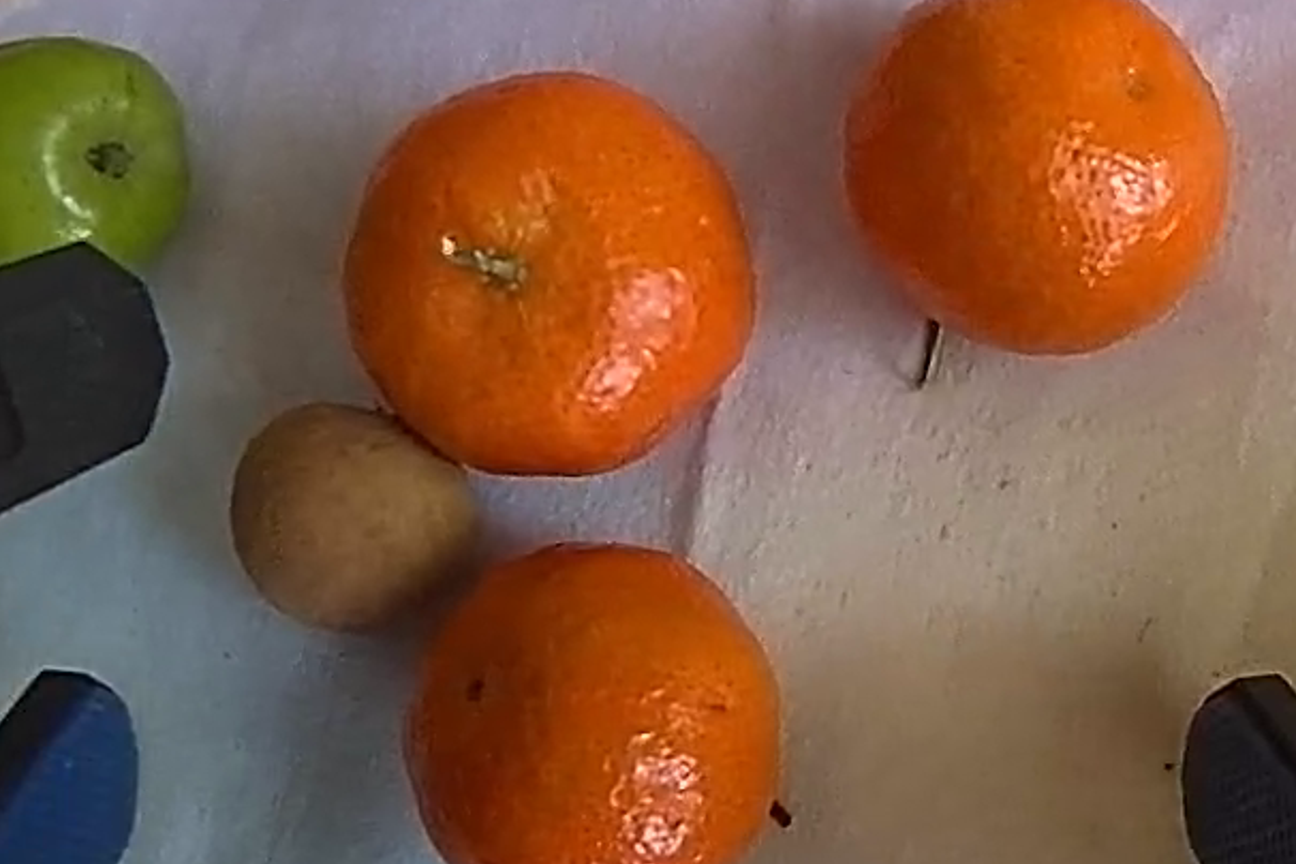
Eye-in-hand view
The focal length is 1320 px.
If this photo were flipped top-to-bottom, would the tangerine at (546, 276) appear to the right or left of the green fruit at (11, 152)? Format: JSON
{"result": "right"}
If the tangerine at (546, 276) were stacked directly on top of the green fruit at (11, 152), which way would the tangerine at (546, 276) have to shift sideways in the image: right or left? Format: JSON
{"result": "left"}
